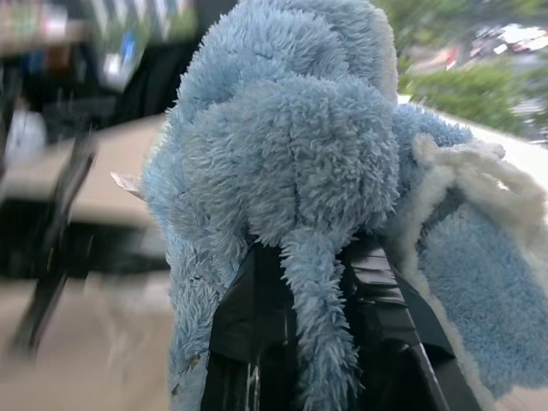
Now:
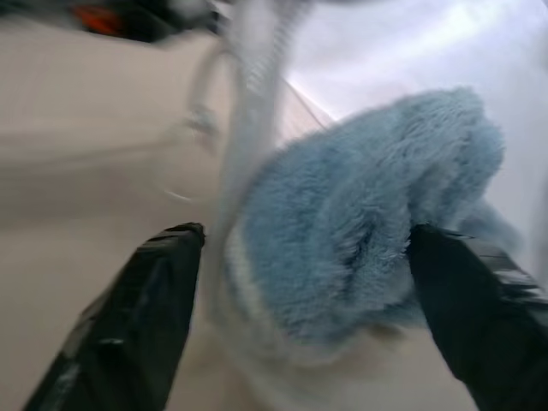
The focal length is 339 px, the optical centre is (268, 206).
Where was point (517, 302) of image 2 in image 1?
on the gripper
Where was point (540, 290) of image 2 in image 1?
on the gripper
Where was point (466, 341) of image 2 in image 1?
on the gripper
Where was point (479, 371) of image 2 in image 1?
on the gripper
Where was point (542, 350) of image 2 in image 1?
on the gripper
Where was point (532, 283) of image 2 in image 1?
on the gripper
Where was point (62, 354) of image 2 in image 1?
on the gripper
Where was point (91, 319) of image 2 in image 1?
on the gripper
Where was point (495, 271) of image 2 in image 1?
on the gripper
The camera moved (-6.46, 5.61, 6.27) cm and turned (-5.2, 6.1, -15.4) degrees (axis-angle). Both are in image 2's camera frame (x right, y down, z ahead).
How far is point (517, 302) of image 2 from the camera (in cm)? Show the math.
In image 1: it moves with the camera, so can't triangulate
Estimated depth ≈ 6.0 cm
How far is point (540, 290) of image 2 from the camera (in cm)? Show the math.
In image 1: it moves with the camera, so can't triangulate
Estimated depth ≈ 6.2 cm
